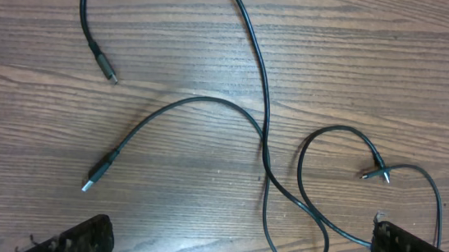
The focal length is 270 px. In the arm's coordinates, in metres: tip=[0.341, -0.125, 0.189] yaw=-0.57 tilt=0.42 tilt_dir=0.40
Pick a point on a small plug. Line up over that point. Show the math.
Small plug: pixel (100, 168)
Going straight down, the gripper lands at: (199, 148)
Error right in the picture: about -0.096 m
Error up in the picture: about -0.017 m
Picture right, in the arm's axes = (cos(yaw), sin(yaw)) = (cos(-0.57), sin(-0.57)) = (0.842, -0.540)
Picture up, in the arm's axes = (-sin(yaw), cos(yaw)) = (0.540, 0.842)
Move = error right * picture right + error up * picture up = -0.096 * (0.842, -0.540) + (-0.017) * (0.540, 0.842) = (-0.090, 0.038) m
New position = tip + move = (0.341, -0.125) + (-0.090, 0.038) = (0.251, -0.087) m
Length of the move = sqrt((-0.090)^2 + 0.038^2) = 0.098 m
Lined up to begin with (within 0.02 m)? 0.098 >= 0.02, so no
